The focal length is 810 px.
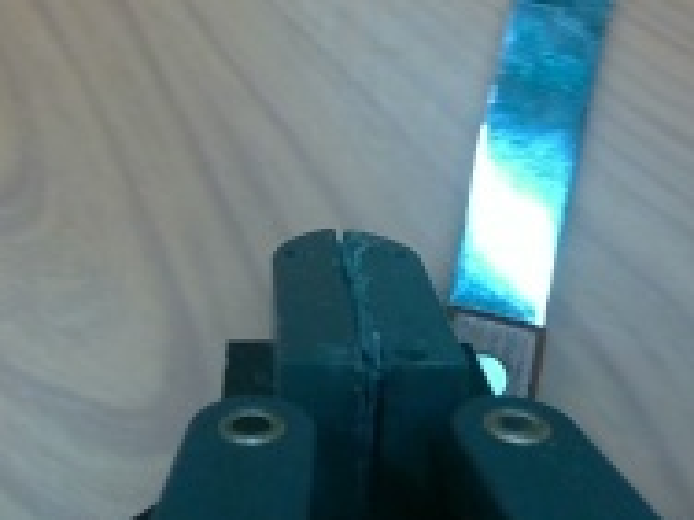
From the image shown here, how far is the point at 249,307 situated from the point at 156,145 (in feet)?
0.110

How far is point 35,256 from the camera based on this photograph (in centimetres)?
12.3

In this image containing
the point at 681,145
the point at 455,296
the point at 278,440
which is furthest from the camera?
the point at 681,145

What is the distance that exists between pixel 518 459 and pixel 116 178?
85 millimetres

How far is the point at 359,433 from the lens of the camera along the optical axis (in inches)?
3.05

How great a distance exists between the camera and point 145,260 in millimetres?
122

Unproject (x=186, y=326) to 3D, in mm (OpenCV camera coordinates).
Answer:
(-24, 10, 117)

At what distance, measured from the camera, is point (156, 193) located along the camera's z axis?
126 mm

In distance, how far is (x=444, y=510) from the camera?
0.076m

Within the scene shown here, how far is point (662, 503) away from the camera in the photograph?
0.341 ft

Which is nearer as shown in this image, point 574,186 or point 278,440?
point 278,440

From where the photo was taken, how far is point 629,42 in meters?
0.132

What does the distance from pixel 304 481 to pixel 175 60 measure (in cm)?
9.4

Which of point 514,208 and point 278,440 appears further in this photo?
point 514,208

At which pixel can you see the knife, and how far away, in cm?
(540, 86), 13.0 cm

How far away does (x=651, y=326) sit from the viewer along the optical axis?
113 millimetres

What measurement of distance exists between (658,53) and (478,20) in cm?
2.9

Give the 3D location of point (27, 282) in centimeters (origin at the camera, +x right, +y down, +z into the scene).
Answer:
(-5.0, 0.3, 12.2)
